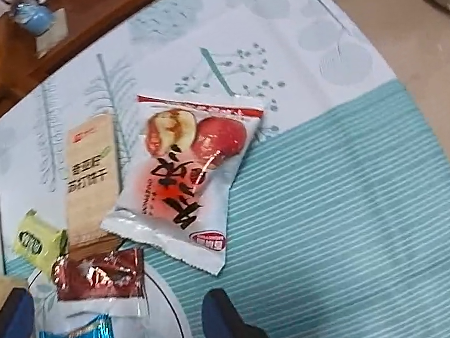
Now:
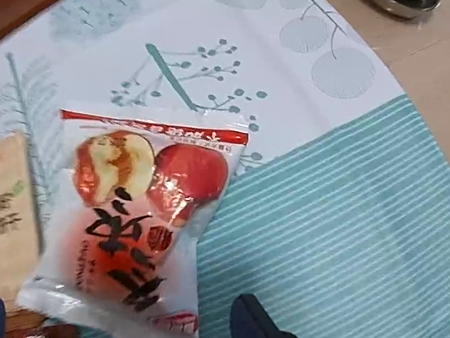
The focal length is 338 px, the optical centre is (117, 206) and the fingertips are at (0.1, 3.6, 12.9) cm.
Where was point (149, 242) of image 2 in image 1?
[190, 179]
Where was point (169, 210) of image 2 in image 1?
[204, 158]
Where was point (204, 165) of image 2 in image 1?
[229, 130]
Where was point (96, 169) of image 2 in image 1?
[159, 134]
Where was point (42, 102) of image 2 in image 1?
[124, 91]
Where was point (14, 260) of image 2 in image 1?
[100, 202]
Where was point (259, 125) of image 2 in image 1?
[278, 106]
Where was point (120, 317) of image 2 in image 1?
[171, 237]
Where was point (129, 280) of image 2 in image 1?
[177, 204]
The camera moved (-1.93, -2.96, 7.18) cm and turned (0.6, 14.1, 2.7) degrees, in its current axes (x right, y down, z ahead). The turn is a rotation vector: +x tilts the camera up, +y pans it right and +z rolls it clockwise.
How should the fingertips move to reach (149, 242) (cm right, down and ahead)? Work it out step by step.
Same point in image 1: (190, 179)
Lens distortion: small
Without the rotation = (190, 179) rotated by (-0.6, -14.1, -2.7) degrees = (104, 182)
Disparity in y = 182 - 242 = -60 px
Pixels from centre = 182 - 206 = -24 px
Depth = (focal length × move down - pixels from centre × move ahead) / disparity = (338 × (-2.96) - (-24) × 7.18) / (-60) = (-1000.48 - (-172.32)) / (-60) = -828.16 / (-60) = 13.8 cm
Right of the camera = (x - centre x) × depth / focal length = (149 - 117) × 13.8 / 338 = 1.3 cm
Down from the camera = (y - centre y) × depth / focal length = (242 - 206) × 13.8 / 338 = 1.5 cm
Offset = (right, down, depth) - fingertips = (1.3, 1.5, 13.8) - (0.1, 3.6, 12.9) = (1.2, -2.1, 0.9) cm
If I closed now, would that point be between the fingertips? no
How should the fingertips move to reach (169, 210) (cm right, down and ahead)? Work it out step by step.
Same point in image 1: (204, 158)
Lens distortion: small
Without the rotation = (204, 158) rotated by (-0.6, -14.1, -2.7) degrees = (117, 161)
Disparity in x = 117 - 169 = -52 px
Pixels from centre = 117 - 117 = 0 px
Depth = (focal length × move right - pixels from centre × move ahead) / disparity = (338 × (-1.93) - 0 × 7.18) / (-52) = (-652.34 - 0) / (-52) = -652.34 / (-52) = 12.5 cm
Right of the camera = (x - centre x) × depth / focal length = (169 - 117) × 12.5 / 338 = 1.9 cm
Down from the camera = (y - centre y) × depth / focal length = (210 - 206) × 12.5 / 338 = 0.1 cm
Offset = (right, down, depth) - fingertips = (1.9, 0.1, 12.5) - (0.1, 3.6, 12.9) = (1.8, -3.5, -0.4) cm
If I closed now, would that point be between the fingertips? no
